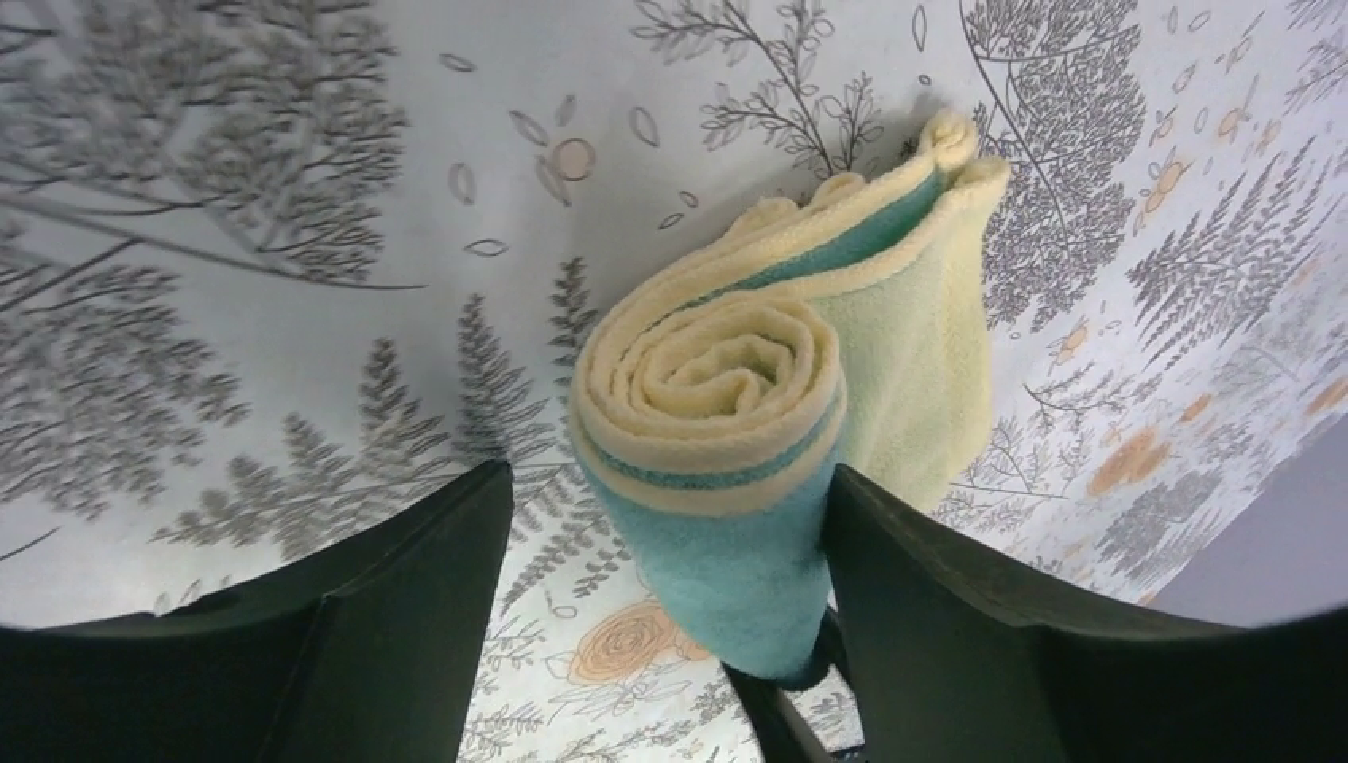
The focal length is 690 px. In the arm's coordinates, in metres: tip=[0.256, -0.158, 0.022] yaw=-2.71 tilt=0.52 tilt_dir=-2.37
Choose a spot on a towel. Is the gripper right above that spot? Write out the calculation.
Towel: at (784, 361)
Spot straight below the gripper: (665, 477)
Gap right in the picture ≈ 0.017 m
Gap up in the picture ≈ 0.035 m
Picture right, in the arm's axes = (cos(yaw), sin(yaw)) = (cos(-2.71), sin(-2.71)) = (-0.908, -0.418)
Picture up, in the arm's axes = (-sin(yaw), cos(yaw)) = (0.418, -0.908)
Move = gap right · picture right + gap up · picture up = 0.017 · (-0.908, -0.418) + 0.035 · (0.418, -0.908) = (-0.001, -0.039) m
Target = tip + move = (0.256, -0.158) + (-0.001, -0.039) = (0.255, -0.197) m
Length of the move = √((-0.001)² + (-0.039)²) = 0.039 m
Lined up (within 0.02 m)? 0.039 ≥ 0.02, so no
